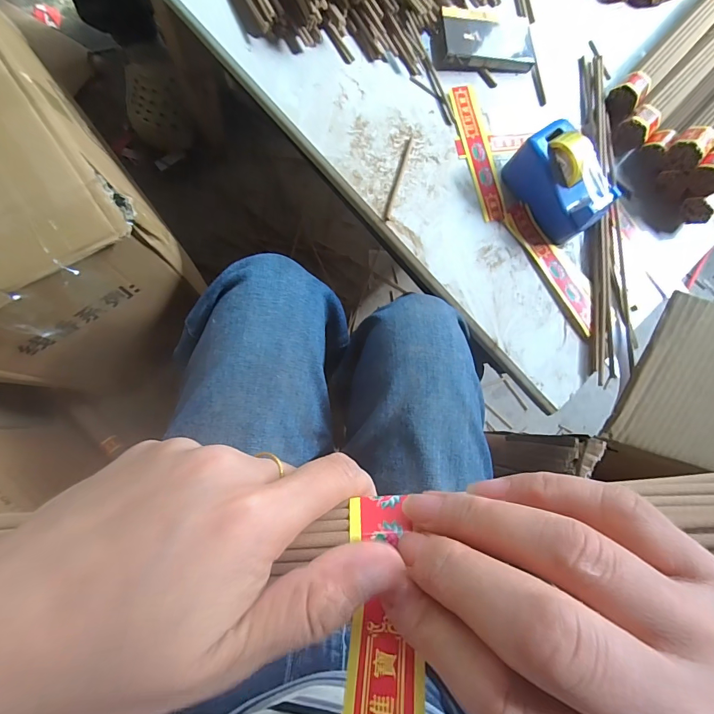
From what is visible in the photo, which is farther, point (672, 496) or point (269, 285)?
point (269, 285)

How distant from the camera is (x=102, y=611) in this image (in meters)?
0.098

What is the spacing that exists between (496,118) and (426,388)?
306mm

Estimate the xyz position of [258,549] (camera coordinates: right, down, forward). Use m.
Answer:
(-0.029, 0.056, 0.114)

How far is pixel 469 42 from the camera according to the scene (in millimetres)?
398

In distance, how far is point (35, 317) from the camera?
40.8cm

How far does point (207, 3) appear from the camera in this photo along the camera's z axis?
1.289ft

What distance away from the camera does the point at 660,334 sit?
0.358m

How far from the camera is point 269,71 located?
392 mm

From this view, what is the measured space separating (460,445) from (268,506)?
24.9cm

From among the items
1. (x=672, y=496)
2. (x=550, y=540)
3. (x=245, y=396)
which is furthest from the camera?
(x=245, y=396)

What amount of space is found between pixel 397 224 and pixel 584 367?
0.232m

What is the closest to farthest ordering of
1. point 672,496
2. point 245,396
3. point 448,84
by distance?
point 672,496
point 245,396
point 448,84

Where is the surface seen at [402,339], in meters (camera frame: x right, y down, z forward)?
(0.040, -0.016, 0.346)

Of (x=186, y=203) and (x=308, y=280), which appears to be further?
(x=186, y=203)

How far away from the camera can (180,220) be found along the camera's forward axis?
799mm

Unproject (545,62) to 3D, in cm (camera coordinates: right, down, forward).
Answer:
(21.5, -33.5, 44.5)

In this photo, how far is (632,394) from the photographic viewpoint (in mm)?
370

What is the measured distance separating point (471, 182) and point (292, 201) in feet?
1.689

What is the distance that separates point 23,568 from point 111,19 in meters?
0.945

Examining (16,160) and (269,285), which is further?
(16,160)

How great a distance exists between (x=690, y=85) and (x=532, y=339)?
1.095 feet

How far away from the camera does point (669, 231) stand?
428mm
